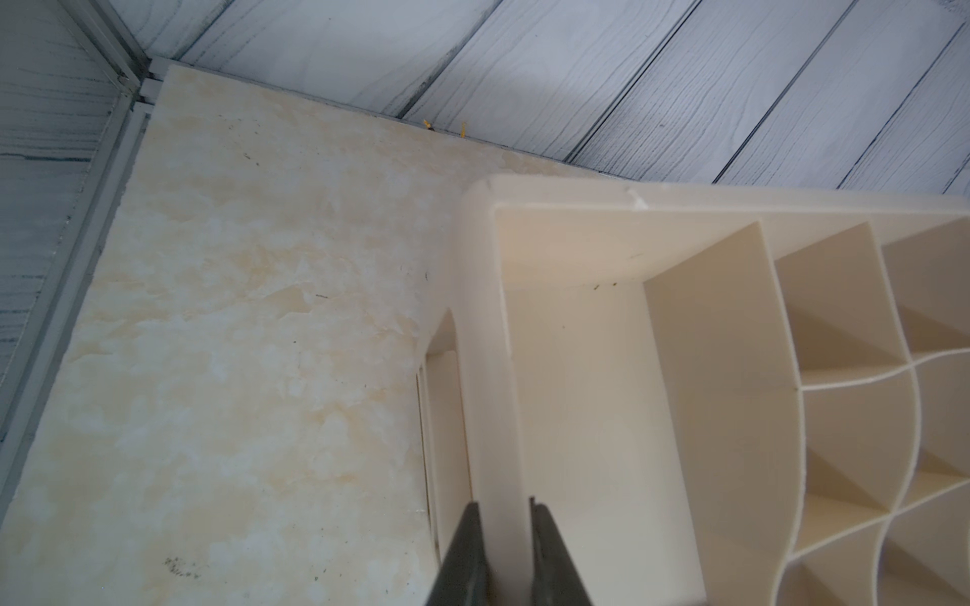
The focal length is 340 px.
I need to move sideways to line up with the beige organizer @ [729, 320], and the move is 9.3 cm to the right.
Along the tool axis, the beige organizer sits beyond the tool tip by 5.9 cm.
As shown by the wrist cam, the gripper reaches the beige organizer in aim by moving up.
